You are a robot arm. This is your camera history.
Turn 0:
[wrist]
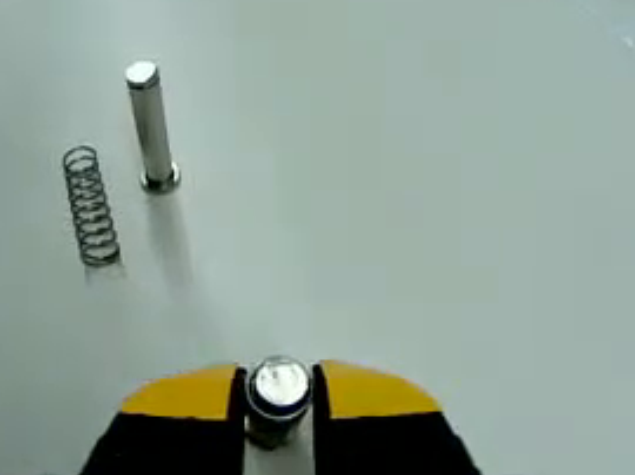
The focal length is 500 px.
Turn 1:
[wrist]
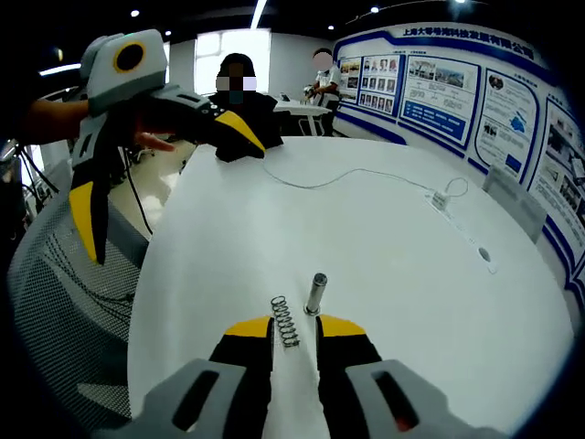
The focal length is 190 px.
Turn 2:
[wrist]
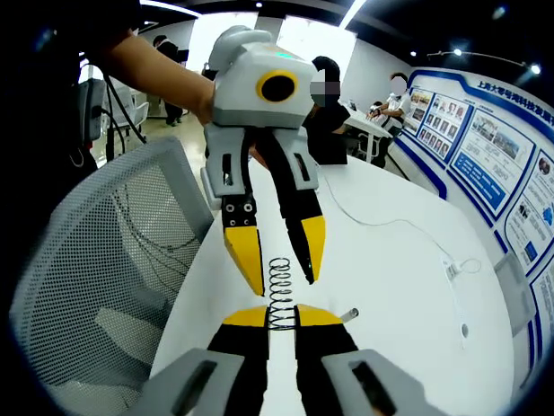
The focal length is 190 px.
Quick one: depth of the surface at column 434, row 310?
roughly 24.6 cm
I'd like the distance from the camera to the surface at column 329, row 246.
roughly 33.1 cm
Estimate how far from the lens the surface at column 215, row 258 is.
roughly 26.6 cm
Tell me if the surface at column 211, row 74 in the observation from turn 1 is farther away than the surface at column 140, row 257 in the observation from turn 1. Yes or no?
yes
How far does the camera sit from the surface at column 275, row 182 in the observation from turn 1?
roughly 39.1 cm
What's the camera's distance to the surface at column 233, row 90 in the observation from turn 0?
roughly 23.7 cm
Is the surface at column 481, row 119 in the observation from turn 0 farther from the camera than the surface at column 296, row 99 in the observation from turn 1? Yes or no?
no
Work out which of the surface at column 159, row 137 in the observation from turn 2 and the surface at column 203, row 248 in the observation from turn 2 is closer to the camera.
the surface at column 203, row 248 in the observation from turn 2
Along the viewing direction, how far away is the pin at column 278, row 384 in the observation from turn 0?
roughly 12.3 cm
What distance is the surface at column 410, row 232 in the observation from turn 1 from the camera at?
roughly 29.2 cm
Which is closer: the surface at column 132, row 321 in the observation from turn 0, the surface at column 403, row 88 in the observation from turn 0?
the surface at column 132, row 321 in the observation from turn 0
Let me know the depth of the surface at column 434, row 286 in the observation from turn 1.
roughly 20.6 cm
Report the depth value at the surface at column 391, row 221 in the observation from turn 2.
roughly 43.8 cm
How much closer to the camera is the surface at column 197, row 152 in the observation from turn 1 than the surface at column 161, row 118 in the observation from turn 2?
229.8 cm
